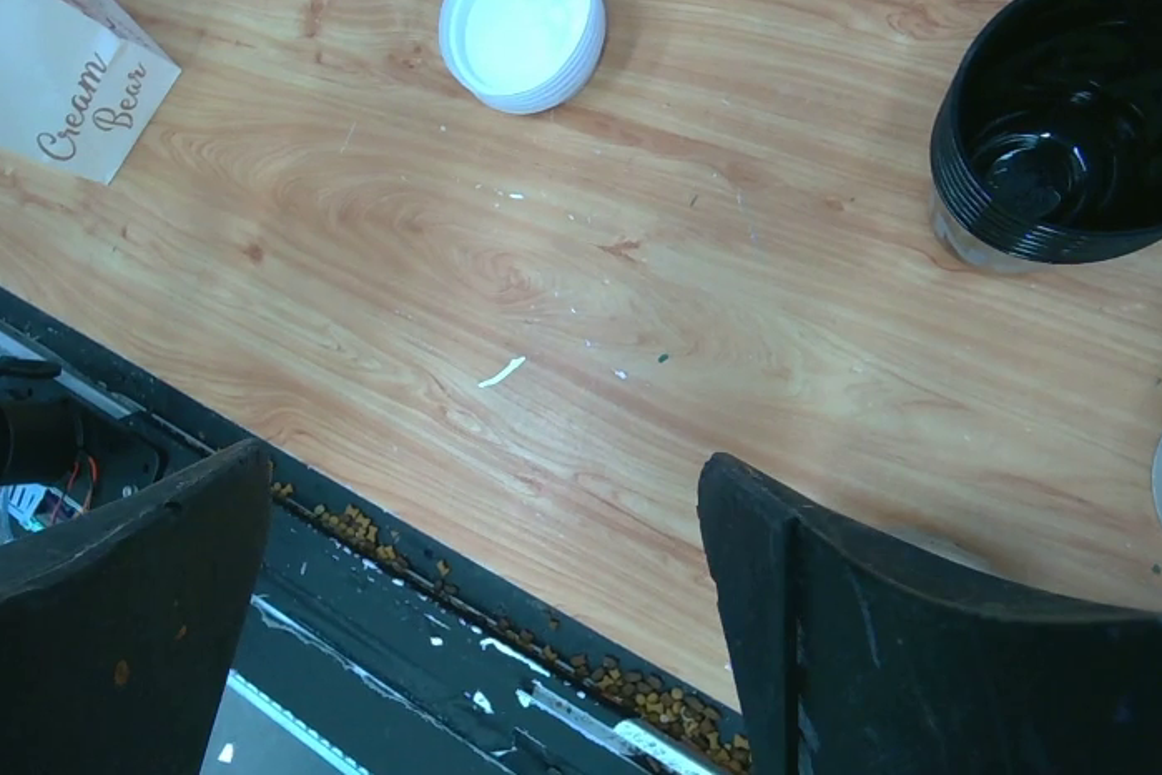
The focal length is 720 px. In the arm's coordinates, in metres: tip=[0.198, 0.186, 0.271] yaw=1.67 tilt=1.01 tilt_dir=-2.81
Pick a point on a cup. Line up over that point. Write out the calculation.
Cup: at (1079, 125)
Spot straight below the gripper: (673, 442)
Error right in the picture ≈ 0.173 m
Error up in the picture ≈ 0.124 m
Picture right, in the arm's axes = (cos(yaw), sin(yaw)) = (cos(1.67), sin(1.67)) = (-0.099, 0.995)
Picture up, in the arm's axes = (-sin(yaw), cos(yaw)) = (-0.995, -0.099)
Move = error right × picture right + error up × picture up = 0.173 × (-0.099, 0.995) + 0.124 × (-0.995, -0.099) = (-0.141, 0.160) m
Target = tip + move = (0.198, 0.186) + (-0.141, 0.160) = (0.057, 0.346) m
Length of the move = √((-0.141)² + 0.160²) = 0.213 m
Lined up to begin with (within 0.02 m)? 0.213 ≥ 0.02, so no
